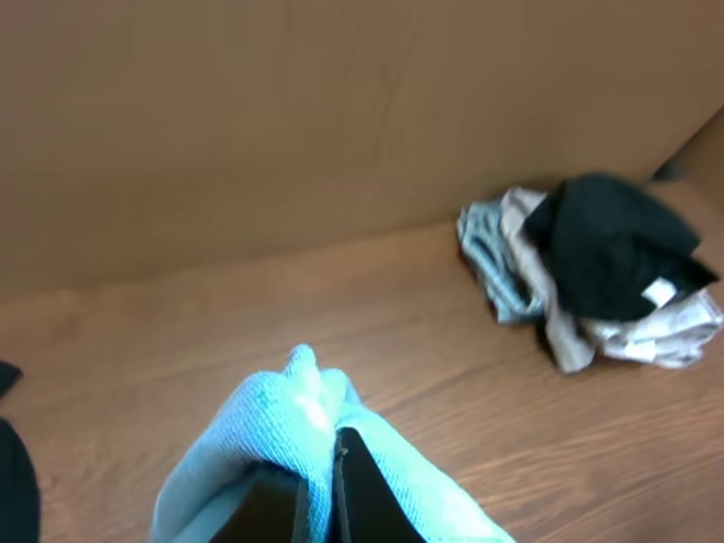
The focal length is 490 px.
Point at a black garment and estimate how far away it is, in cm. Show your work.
Location: (616, 242)
Edge pixels: (584, 177), (649, 311)
Size in the image = √((649 − 584)² + (311 − 177)²) = 149 px
Real size ≈ 19.4 cm
Distance = focal length × real size / size in the image = 490 × 19.4 / 149 = 63.8 cm
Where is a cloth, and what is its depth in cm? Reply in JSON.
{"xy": [518, 306], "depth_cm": 68.4}
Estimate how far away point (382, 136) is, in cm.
60.0
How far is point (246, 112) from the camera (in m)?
0.50
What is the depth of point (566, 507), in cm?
57.1
